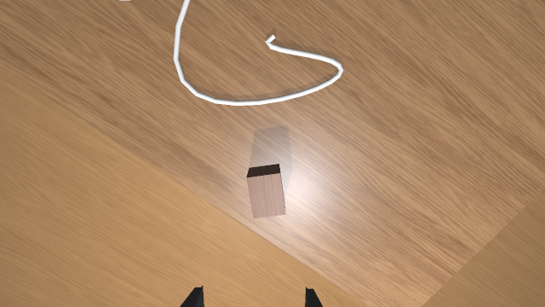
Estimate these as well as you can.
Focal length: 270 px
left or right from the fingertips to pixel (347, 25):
Right.
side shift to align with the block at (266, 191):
Right by 2 mm.
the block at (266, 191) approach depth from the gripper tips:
121 mm.
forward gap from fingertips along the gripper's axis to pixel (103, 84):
151 mm.
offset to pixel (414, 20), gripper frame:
Right by 136 mm / up by 161 mm / forward by 155 mm.
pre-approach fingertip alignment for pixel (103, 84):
Left by 154 mm / up by 104 mm.
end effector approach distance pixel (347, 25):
154 mm.
